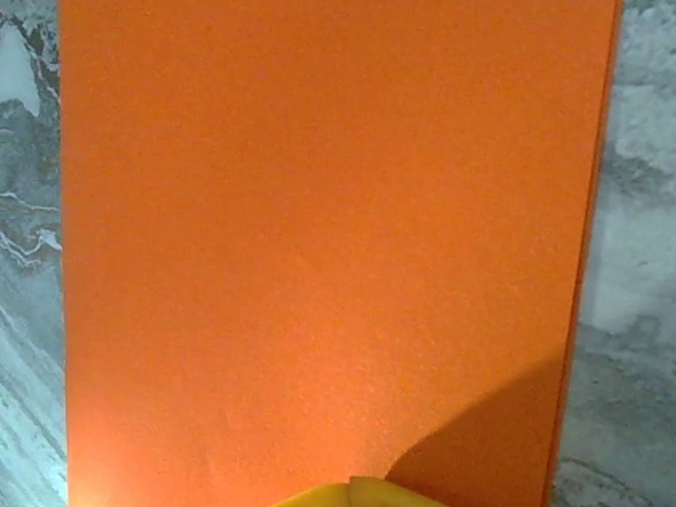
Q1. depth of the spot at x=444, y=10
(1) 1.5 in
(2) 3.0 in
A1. (2) 3.0 in

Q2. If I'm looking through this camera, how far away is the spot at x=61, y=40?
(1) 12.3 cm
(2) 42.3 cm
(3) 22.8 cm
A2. (1) 12.3 cm

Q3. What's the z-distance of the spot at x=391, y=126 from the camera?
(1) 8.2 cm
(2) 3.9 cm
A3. (1) 8.2 cm

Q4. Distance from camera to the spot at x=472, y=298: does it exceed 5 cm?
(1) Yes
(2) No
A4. (1) Yes

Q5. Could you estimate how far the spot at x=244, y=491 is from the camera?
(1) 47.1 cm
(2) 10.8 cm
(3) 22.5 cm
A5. (2) 10.8 cm

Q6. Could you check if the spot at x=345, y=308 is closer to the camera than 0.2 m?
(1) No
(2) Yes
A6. (2) Yes

